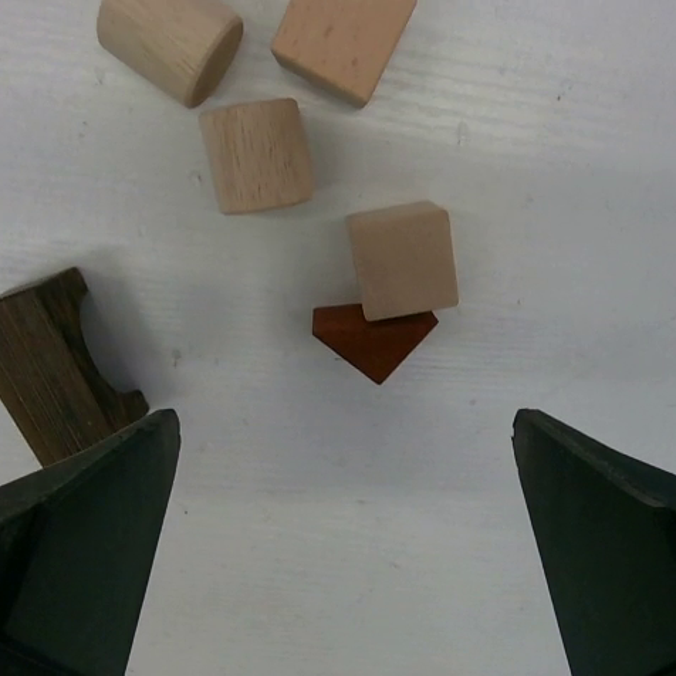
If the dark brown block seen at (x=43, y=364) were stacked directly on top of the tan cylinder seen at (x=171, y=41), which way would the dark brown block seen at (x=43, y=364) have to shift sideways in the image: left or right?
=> right
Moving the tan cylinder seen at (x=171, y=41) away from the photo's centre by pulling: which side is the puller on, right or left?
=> left
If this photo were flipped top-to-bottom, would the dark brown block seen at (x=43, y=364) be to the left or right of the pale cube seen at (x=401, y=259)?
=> left
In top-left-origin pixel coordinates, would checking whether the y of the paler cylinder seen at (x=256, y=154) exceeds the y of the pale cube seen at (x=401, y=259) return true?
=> no
